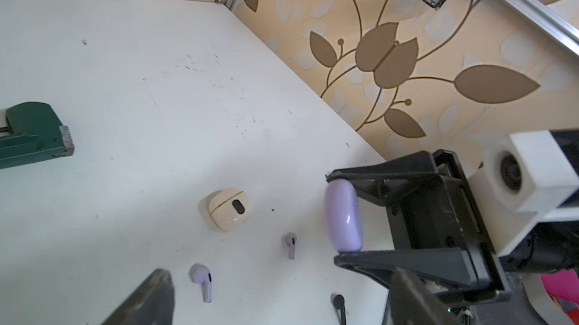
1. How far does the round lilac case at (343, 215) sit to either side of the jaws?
4.2 cm to the right
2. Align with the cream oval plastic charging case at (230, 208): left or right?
left
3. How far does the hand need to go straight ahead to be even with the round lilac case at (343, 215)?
~8.3 cm
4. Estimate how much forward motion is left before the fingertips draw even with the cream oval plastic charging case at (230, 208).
~19.0 cm
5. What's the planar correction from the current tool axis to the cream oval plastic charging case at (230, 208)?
6.2 cm to the left, 14.0 cm down
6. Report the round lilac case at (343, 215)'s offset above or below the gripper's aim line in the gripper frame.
5.0 cm down
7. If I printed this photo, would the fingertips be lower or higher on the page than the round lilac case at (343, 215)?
lower
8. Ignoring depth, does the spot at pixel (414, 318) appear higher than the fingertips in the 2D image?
no
